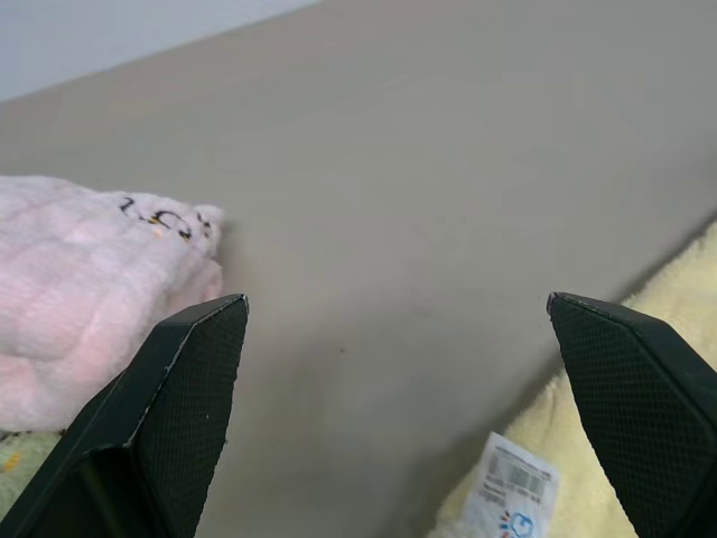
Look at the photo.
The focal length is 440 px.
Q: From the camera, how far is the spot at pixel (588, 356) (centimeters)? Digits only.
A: 8.7
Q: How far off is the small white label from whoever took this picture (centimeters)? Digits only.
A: 13.7
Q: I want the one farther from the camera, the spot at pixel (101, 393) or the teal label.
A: not in view
